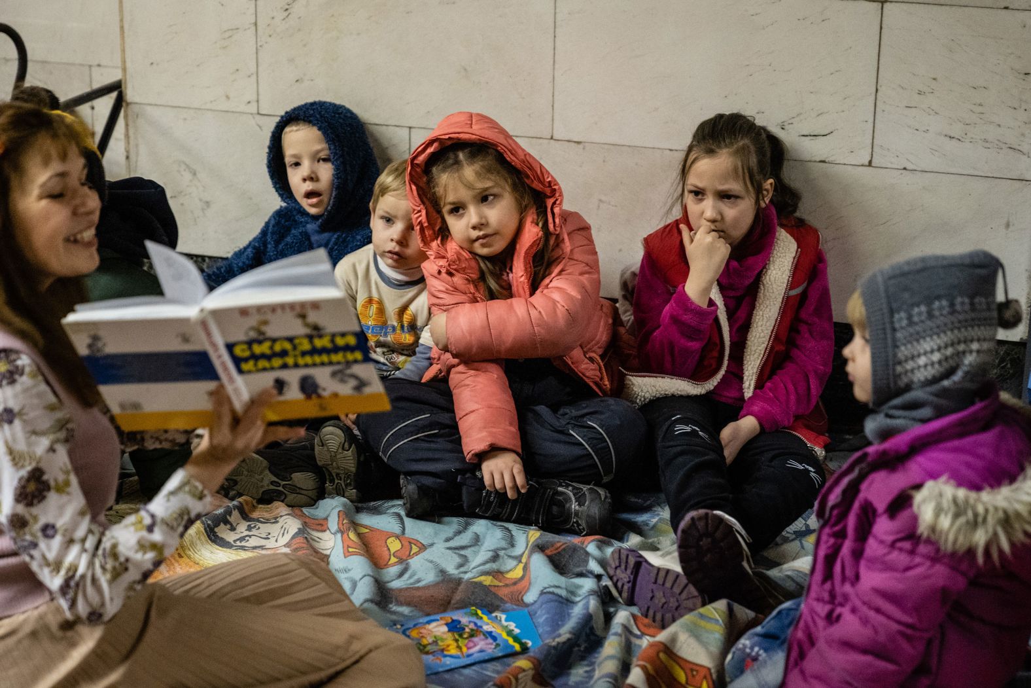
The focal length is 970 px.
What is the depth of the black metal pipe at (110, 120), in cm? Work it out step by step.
Edges: (122, 91), (100, 152)
Physical size ≈ 25.4 cm
Apparent size = sqrt((122 - 100)^2 + (152 - 91)^2) = 65 px
Distance = focal length * physical size / apparent size = 970 * 25.4 / 65 = 379.0 cm
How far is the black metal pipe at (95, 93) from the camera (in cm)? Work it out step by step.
Edges: (60, 108), (122, 83)
Physical size ≈ 24.7 cm
Apparent size = sqrt((122 - 60)^2 + (108 - 83)^2) = 67 px
Distance = focal length * physical size / apparent size = 970 * 24.7 / 67 = 357.6 cm
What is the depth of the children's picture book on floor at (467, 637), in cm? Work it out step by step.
Edges: (394, 627), (540, 642)
Physical size ≈ 31.4 cm
Apparent size = sqrt((540 - 394)^2 + (642 - 627)^2) = 147 px
Distance = focal length * physical size / apparent size = 970 * 31.4 / 147 = 207.2 cm
